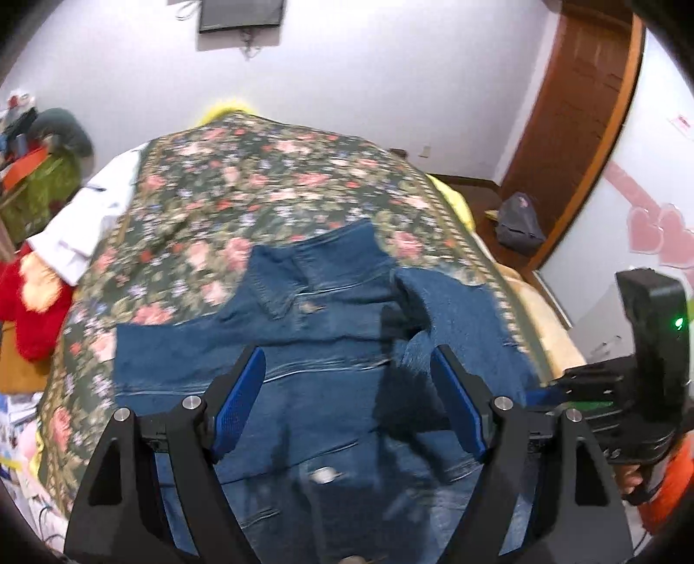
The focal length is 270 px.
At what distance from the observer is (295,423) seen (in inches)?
9.18

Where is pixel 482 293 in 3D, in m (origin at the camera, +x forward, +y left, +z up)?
(0.316, -0.176, -0.019)

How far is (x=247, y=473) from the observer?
8.10 inches

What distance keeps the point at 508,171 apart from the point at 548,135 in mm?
549

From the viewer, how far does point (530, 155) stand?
5.197 ft

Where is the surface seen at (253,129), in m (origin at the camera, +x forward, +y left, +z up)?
(0.593, 0.250, 0.396)

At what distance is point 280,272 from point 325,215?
12.6 centimetres

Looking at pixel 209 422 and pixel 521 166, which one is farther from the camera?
pixel 521 166

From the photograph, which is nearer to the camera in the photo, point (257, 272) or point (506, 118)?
point (257, 272)

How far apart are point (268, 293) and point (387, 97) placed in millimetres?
1512

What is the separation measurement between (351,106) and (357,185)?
1.145 m

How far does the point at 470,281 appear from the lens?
38.5 cm

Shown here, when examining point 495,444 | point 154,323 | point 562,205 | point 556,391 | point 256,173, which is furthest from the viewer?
point 562,205

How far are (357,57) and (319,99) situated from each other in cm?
33.1

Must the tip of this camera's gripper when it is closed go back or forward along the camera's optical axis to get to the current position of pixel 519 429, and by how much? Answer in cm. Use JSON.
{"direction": "back", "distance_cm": 7.3}

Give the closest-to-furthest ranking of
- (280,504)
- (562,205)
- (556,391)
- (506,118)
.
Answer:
(556,391), (280,504), (562,205), (506,118)

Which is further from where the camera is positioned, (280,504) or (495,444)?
(280,504)

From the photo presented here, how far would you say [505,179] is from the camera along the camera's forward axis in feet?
6.314

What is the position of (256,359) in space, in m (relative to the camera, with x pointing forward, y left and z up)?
(0.103, 0.038, -0.033)

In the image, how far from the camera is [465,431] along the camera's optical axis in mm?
70

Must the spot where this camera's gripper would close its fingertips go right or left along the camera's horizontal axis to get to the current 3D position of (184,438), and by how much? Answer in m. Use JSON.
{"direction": "left", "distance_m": 0.046}

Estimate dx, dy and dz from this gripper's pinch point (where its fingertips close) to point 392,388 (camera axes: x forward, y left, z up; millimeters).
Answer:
(130, -47, -79)

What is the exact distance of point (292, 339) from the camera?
29.8 cm

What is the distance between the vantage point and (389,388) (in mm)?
261

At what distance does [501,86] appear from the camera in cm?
133.7

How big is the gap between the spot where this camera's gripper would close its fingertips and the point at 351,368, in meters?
0.158

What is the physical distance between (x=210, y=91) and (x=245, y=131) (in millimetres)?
829
